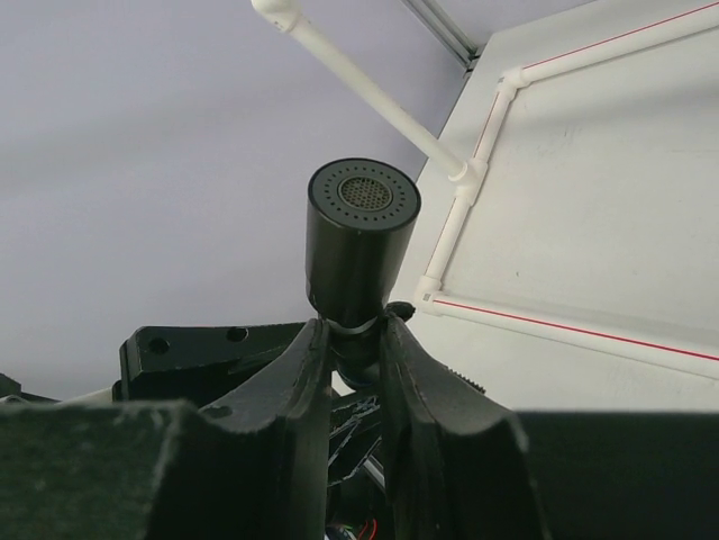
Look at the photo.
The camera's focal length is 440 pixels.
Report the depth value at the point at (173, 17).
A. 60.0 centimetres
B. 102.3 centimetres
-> A
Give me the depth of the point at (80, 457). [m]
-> 0.031 metres
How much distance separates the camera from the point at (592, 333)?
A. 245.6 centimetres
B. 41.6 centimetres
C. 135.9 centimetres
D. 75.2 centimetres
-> B
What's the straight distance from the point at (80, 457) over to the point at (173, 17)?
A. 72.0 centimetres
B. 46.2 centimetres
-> A
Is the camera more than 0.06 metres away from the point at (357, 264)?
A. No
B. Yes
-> B
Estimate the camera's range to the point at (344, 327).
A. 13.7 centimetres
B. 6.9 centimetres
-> A
